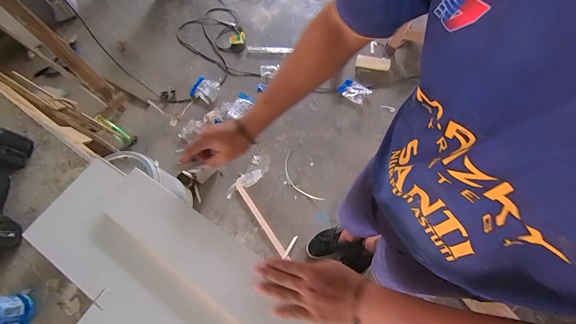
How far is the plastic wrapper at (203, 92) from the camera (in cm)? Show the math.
Edge pixels: (193, 85), (217, 95)
Actual size ≈ 16.1 cm
Size in the image = √((217 − 193)² + (95 − 85)²) = 26 px
Focal length ≈ 260 px
Depth = focal length × actual size ÷ size in the image = 260 × 16.1 ÷ 26 = 161.0 cm
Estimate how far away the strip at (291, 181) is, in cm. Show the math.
Edge pixels: (290, 151), (323, 200)
Actual size ≈ 31.1 cm
Size in the image = √((323 − 290)² + (200 − 151)²) = 59 px
Depth = focal length × actual size ÷ size in the image = 260 × 31.1 ÷ 59 = 137.1 cm
